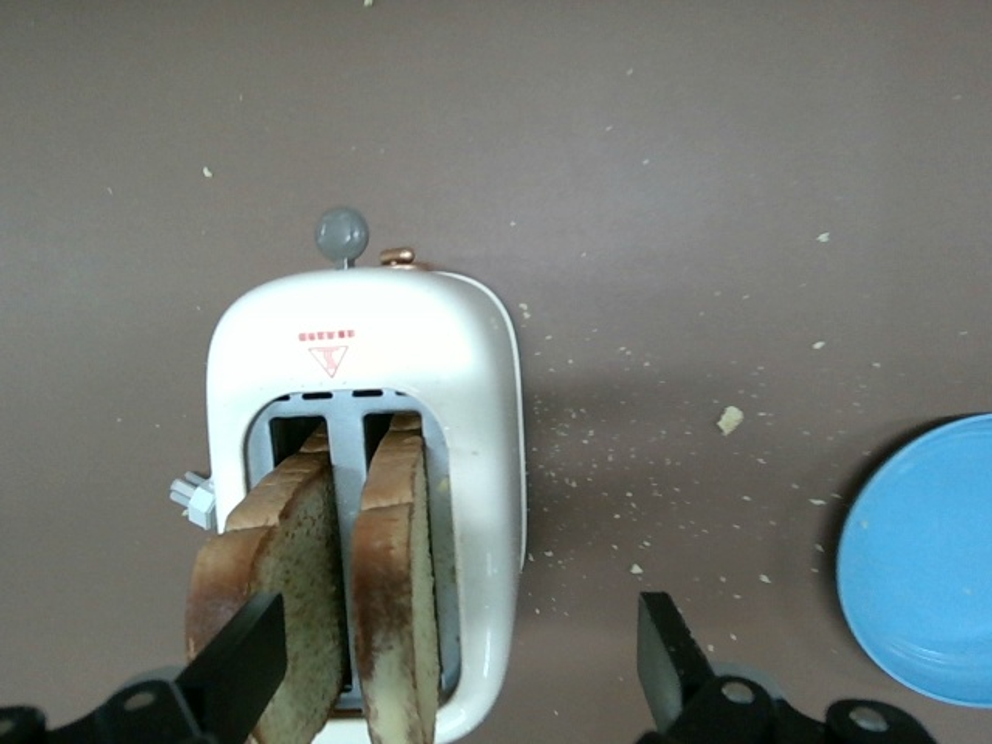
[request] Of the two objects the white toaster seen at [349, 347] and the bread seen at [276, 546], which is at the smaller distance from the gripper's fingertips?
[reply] the bread
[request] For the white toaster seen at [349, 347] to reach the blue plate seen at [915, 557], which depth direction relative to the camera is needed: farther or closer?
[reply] farther
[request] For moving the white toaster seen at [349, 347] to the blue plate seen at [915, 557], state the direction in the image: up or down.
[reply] down
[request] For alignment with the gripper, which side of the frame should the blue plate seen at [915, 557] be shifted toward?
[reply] left
